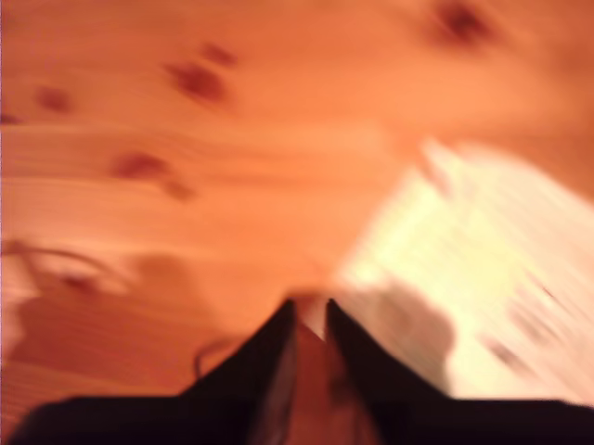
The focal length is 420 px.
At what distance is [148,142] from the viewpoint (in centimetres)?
32.9

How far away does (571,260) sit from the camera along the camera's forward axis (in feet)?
0.784

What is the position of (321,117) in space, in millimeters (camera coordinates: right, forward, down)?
(13, 298, -75)

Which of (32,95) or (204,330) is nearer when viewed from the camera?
(204,330)

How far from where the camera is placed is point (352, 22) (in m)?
0.308

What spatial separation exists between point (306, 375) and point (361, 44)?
0.230 metres

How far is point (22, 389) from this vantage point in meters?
0.306

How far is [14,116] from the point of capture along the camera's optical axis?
1.210ft

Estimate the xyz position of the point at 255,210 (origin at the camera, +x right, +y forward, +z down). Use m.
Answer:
(-0.033, 0.295, -0.008)

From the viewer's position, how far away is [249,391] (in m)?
0.080

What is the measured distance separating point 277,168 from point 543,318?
188 millimetres

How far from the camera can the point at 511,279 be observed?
24.5cm

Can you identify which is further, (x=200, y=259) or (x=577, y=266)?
(x=200, y=259)

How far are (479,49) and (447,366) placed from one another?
0.204 meters

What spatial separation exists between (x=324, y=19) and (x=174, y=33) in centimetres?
12.4

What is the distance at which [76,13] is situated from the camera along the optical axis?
37.5 cm

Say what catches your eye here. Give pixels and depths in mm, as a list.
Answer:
- towel (483, 277): 249 mm
